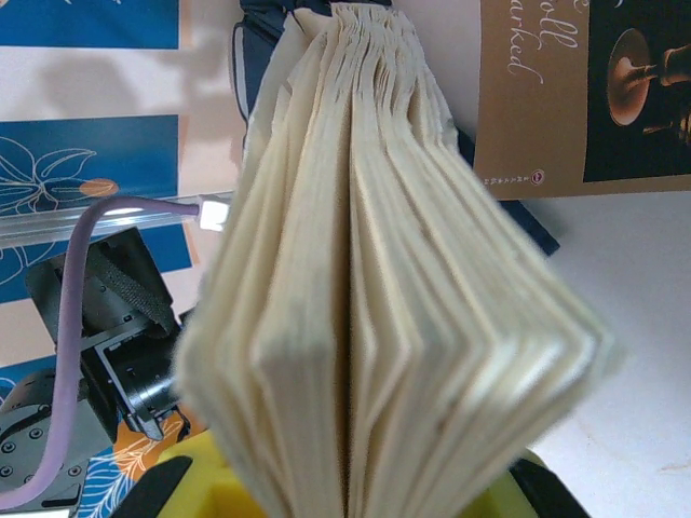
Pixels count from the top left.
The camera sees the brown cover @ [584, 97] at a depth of 19.2 cm.
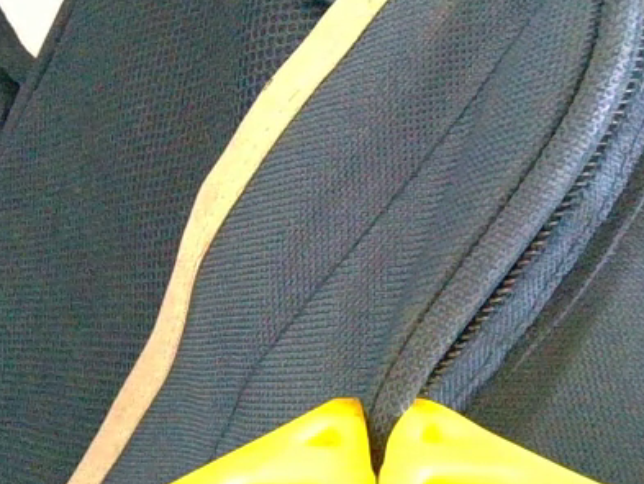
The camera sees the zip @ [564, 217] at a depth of 10.0 cm.
